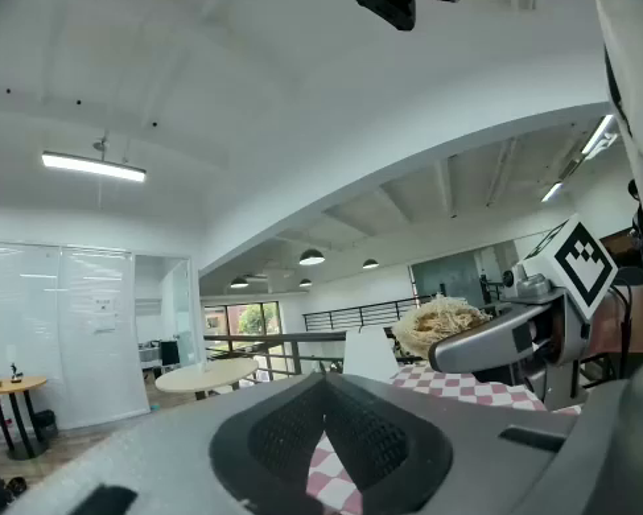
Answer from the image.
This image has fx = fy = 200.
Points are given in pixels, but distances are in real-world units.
<question>Tell me how far it is between pixel column 306, row 238 and pixel column 361, row 235.</question>
<answer>about 206 cm</answer>
<question>Pixel column 382, row 358 nearer to the lens than pixel column 409, row 201?</question>
<answer>yes</answer>
<question>Could you tell me how far apart pixel column 252, row 193 and pixel column 409, row 201 really are?</question>
<answer>about 471 cm</answer>
<question>Which has the lower depth value, pixel column 306, row 238 or pixel column 201, row 160?</question>
<answer>pixel column 201, row 160</answer>
